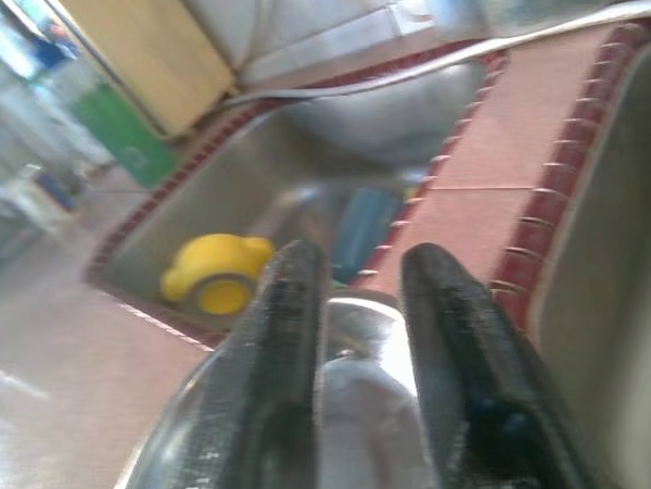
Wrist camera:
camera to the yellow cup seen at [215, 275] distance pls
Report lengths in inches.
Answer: 19.5 inches or so.
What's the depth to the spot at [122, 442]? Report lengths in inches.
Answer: It's 9.6 inches away.
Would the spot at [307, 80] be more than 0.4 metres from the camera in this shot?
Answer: yes
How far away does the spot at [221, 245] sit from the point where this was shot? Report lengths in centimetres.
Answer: Around 51.6 centimetres.
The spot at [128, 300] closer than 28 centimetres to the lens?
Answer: no
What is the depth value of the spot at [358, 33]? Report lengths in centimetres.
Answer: It's roughly 53.7 centimetres from the lens.
